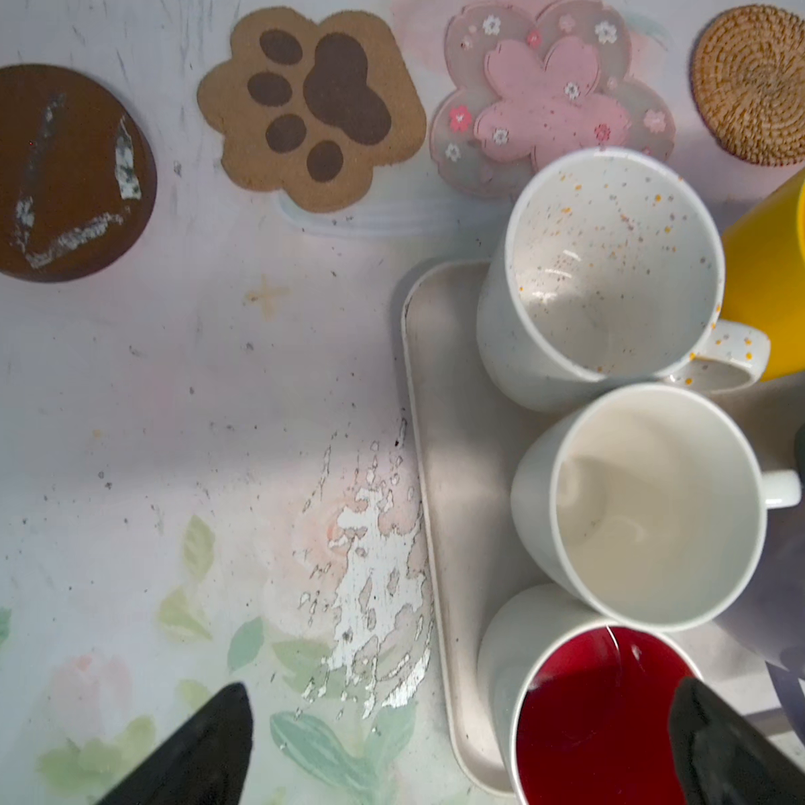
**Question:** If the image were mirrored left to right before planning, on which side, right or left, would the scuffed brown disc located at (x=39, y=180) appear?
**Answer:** Right

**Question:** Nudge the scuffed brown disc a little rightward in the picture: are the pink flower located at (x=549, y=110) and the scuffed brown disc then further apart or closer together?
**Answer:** Closer together

